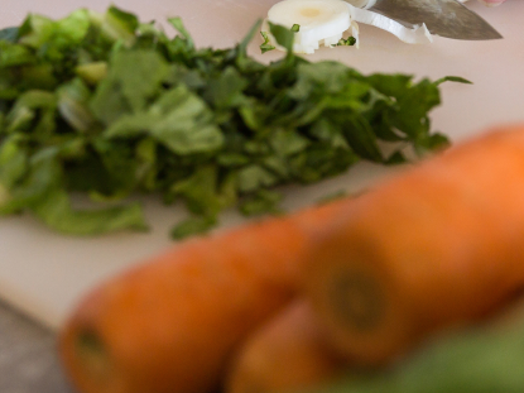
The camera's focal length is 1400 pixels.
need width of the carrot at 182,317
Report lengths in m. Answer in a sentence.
The physical width of the carrot at 182,317 comes out to 0.044 m.
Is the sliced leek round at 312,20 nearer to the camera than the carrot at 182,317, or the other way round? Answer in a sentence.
Comparing the carrot at 182,317 and the sliced leek round at 312,20, the smaller distance from the camera belongs to the carrot.
